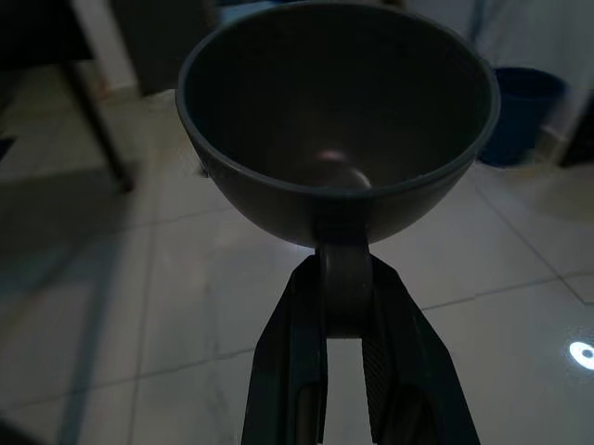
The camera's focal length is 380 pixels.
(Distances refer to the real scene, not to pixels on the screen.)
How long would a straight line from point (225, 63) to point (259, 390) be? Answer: 9.8 cm
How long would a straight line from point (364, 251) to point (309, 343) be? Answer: 2.6 cm
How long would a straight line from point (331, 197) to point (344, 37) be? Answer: 7.8 cm
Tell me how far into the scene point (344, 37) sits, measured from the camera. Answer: 13.0 cm
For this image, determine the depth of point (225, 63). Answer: 12.0 cm
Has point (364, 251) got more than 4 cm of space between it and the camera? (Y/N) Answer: Y
